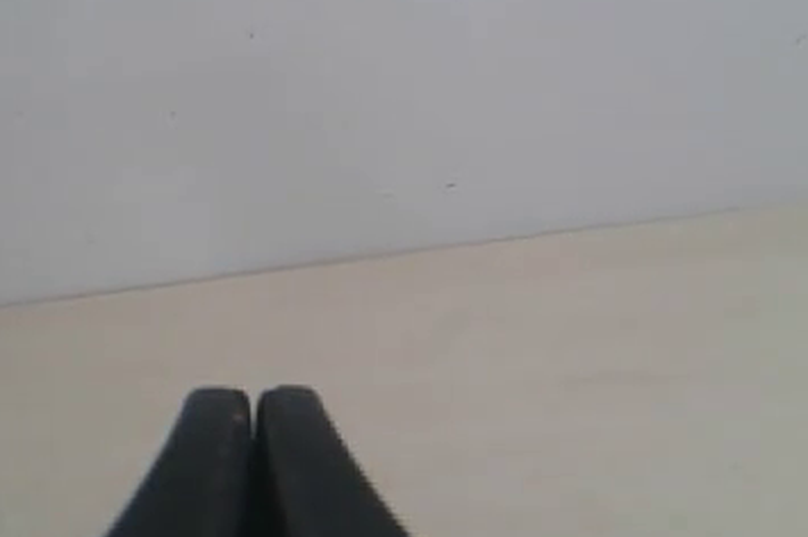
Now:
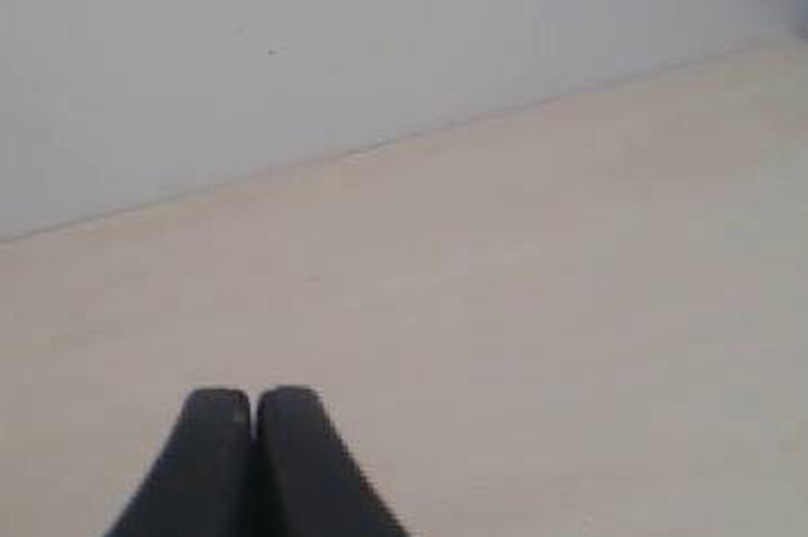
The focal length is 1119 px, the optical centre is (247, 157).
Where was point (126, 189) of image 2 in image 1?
[635, 200]
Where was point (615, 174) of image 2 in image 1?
out of view
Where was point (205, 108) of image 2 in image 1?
[743, 123]
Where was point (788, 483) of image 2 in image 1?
out of view
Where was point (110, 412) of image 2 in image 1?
[632, 487]
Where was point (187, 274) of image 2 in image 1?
[713, 321]
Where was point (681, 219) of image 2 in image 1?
out of view
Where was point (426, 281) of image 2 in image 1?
out of view
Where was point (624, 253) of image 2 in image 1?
out of view
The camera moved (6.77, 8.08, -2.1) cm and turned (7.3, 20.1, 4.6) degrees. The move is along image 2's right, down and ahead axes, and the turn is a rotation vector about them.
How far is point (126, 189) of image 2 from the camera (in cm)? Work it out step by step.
In image 1: (635, 200)
Lens distortion: small
Without the rotation = (635, 200) rotated by (-7.3, -20.1, -4.6) degrees = (238, 324)
Parallax in y = 324 - 189 = 135 px
Pixels from centre = 324 - 157 = 167 px
Depth = (focal length × move down - pixels from centre × move ahead) / parallax = (1119 × 8.08 - 167 × (-2.1)) / 135 = (9041.52 - (-350.7)) / 135 = 9392.22 / 135 = 69.6 cm
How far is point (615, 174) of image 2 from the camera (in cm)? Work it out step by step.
In image 1: out of view, so can't triangulate
Depth by eye ≈ 61.9 cm
